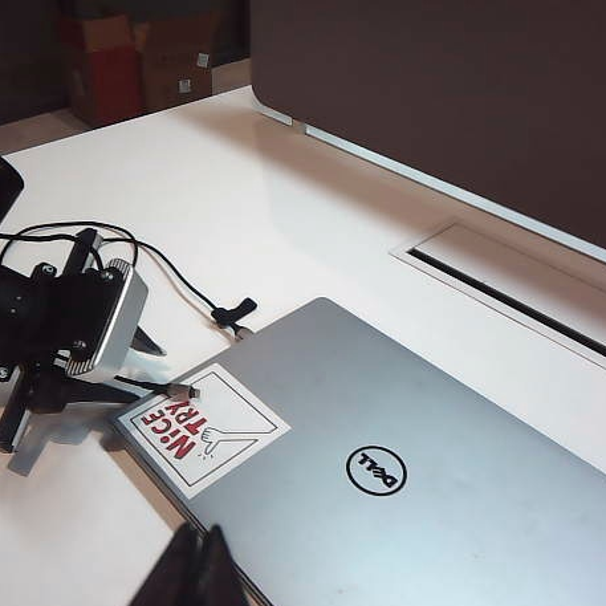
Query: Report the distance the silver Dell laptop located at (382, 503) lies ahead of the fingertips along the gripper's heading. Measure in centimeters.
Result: 20.7
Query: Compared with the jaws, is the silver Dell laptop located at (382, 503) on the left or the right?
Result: right
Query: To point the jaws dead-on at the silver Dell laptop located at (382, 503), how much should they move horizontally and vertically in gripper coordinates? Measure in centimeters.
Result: 8.3 right and 22.3 down
